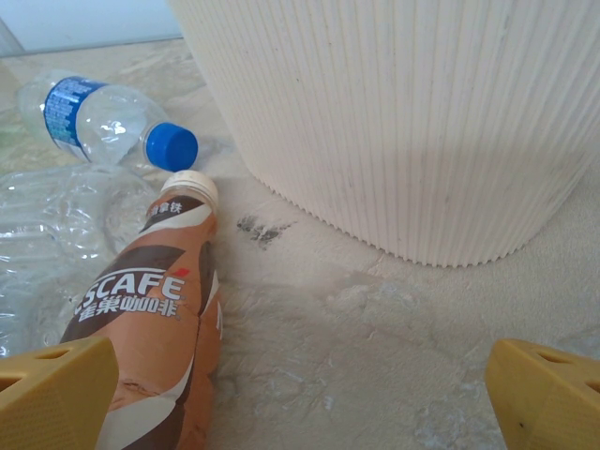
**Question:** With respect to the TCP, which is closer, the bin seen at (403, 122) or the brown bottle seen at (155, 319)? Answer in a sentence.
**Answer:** The brown bottle — that one's closer.

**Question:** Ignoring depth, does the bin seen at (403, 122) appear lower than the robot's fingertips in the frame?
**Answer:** No.

